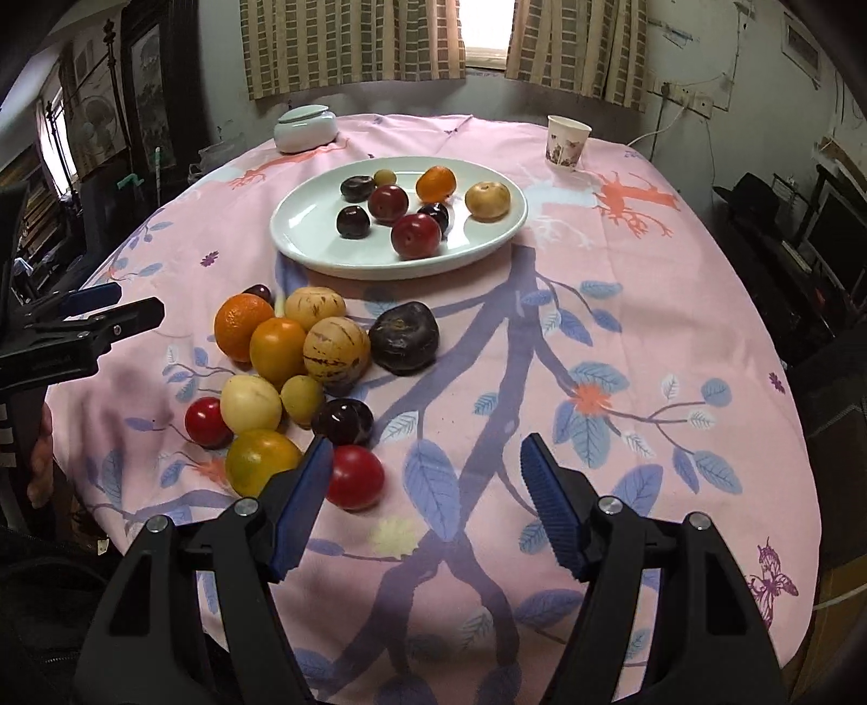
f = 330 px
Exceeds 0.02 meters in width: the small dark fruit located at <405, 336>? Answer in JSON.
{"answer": true}
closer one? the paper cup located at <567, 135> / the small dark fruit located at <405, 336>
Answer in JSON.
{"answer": "small dark fruit"}
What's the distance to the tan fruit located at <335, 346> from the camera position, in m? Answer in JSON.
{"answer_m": 0.176}
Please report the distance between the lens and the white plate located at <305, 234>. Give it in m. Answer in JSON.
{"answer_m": 0.306}
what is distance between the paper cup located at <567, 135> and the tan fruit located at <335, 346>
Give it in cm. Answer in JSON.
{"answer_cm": 47.1}
